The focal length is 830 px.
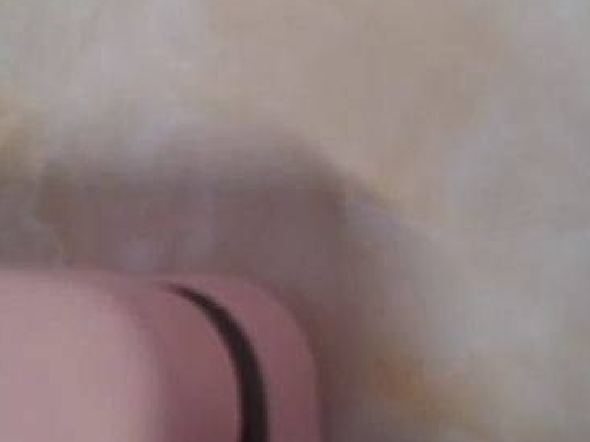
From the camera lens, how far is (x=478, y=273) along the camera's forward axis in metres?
0.099

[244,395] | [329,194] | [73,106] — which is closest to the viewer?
[244,395]

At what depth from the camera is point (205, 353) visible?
0.283 ft

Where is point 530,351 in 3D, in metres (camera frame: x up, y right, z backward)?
(-0.015, 0.028, -0.095)

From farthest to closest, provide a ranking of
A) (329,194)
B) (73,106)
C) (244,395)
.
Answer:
1. (73,106)
2. (329,194)
3. (244,395)

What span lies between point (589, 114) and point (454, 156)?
17 mm

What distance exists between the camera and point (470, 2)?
3.95 inches

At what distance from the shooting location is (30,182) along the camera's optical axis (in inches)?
5.28

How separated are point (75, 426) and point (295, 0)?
0.064 meters

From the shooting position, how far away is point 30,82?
0.444 feet

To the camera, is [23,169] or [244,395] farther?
[23,169]

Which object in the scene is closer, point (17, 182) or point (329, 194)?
point (329, 194)

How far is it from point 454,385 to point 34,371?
1.93 inches

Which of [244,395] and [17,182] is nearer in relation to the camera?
[244,395]

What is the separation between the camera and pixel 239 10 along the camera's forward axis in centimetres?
11.6

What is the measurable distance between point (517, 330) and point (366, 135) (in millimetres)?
31

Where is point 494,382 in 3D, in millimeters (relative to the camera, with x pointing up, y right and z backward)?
(-19, 24, -97)

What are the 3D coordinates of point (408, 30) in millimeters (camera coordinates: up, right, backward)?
(24, 15, -104)

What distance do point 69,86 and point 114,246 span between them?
0.091ft

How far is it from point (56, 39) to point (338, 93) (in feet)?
0.175

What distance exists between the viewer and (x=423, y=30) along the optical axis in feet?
0.338

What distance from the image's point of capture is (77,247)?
0.128m

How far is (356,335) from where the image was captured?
0.347 feet
